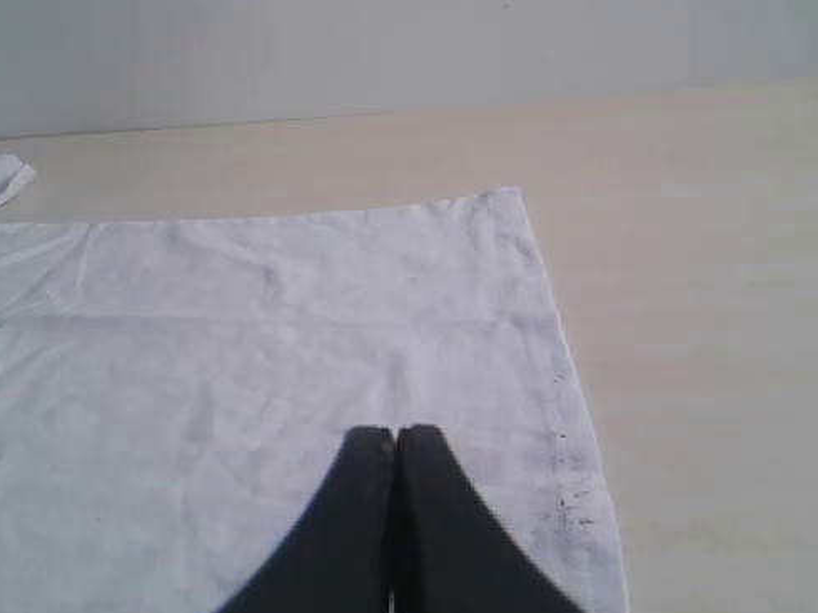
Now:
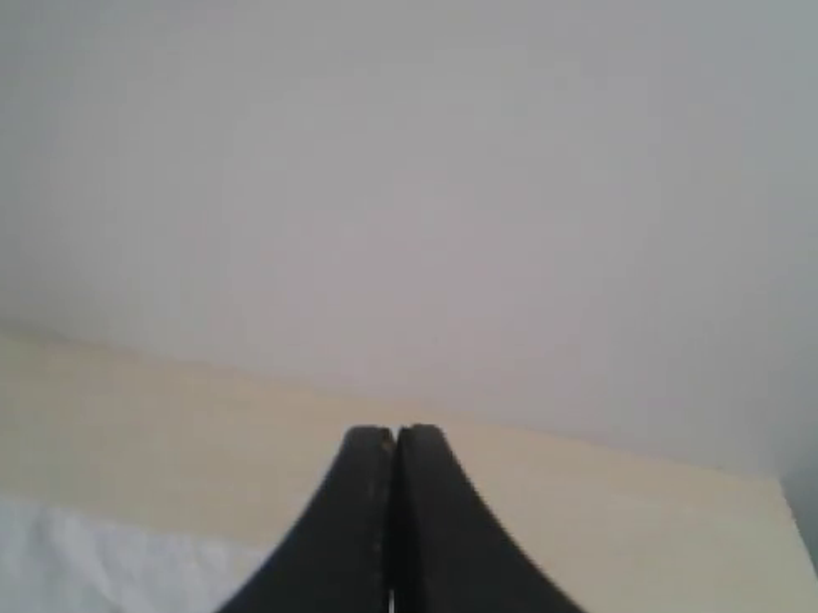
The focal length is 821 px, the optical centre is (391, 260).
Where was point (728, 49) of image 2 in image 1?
out of view
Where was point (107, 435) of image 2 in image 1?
[217, 174]
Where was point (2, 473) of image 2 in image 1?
[126, 213]
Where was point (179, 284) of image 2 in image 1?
[241, 14]
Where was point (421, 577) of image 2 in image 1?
on the gripper
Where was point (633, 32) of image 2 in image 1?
out of view
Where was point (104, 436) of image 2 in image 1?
[214, 175]
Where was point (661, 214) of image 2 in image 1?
out of view
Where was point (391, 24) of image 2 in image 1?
out of view
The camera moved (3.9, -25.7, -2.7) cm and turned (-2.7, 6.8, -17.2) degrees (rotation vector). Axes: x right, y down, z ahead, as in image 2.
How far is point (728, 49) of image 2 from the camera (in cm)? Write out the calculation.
In image 1: out of view, so can't triangulate
Estimated depth ≈ 46.5 cm
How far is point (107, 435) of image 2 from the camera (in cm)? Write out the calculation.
In image 1: (217, 174)
Lens distortion: small
With the camera's turn undone = (217, 174) rotated by (2.7, -6.8, 17.2) degrees = (153, 67)
Shift in y = 67 - 435 = -368 px
Pixels from centre = 67 - 260 = -193 px
Depth = (focal length × move down - pixels from centre × move ahead) / shift = (821 × (-25.7) - (-193) × (-2.7)) / (-368) = (-21099.7 - 521.1) / (-368) = -21620.8 / (-368) = 58.8 cm
